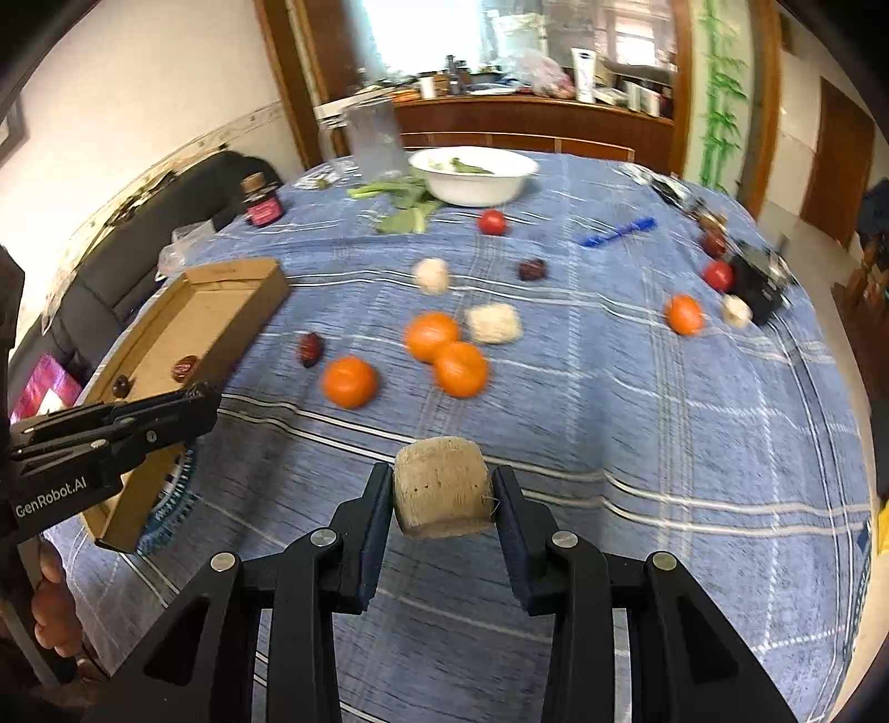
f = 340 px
<question>If the photo were mistakenly rotated 180 degrees and then flipped top-to-bottom, which side of centre would the dark jar be on, left or right?</question>
<answer>Right</answer>
<question>If depth is the z coordinate along the optical axis, pointing away from the lens, is the depth of the white stubby chunk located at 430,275 lower than that of the dark jar?</question>
<answer>Yes</answer>
<question>If the arm picks up the dark jar and sets it down on the red tomato located at 492,222, is its sideways motion in the image leftward?</question>
<answer>No</answer>
